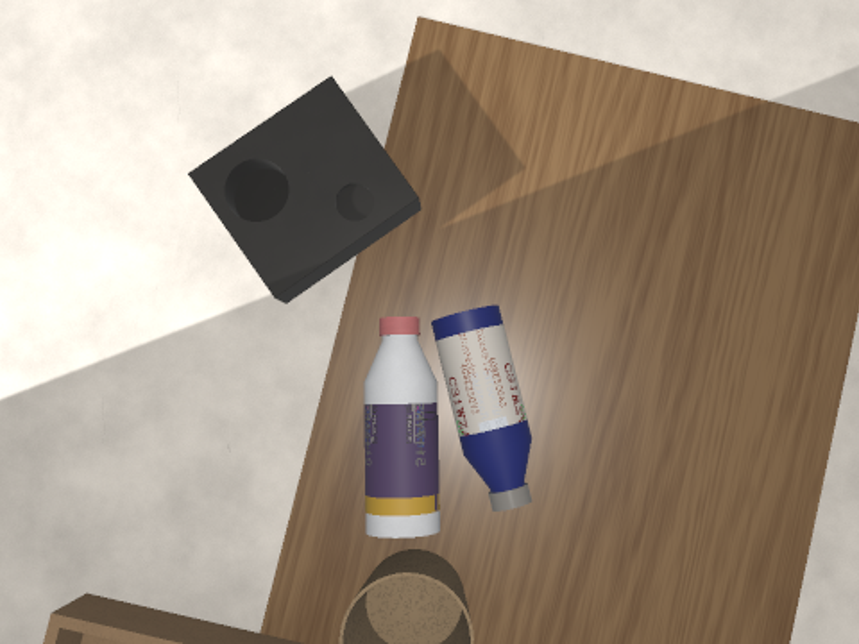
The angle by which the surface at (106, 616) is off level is 89 degrees.
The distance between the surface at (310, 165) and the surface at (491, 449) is 24 centimetres.
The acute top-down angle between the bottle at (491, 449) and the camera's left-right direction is 76 degrees.
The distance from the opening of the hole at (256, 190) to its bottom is 3 centimetres.
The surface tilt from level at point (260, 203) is 0 degrees.
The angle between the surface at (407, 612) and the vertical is 90 degrees.
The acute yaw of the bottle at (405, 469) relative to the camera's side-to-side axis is 89 degrees.
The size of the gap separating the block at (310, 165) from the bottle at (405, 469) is 5 centimetres.
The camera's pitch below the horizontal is 85 degrees.
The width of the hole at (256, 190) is 5 centimetres.
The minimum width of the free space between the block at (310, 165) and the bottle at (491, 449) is 8 centimetres.
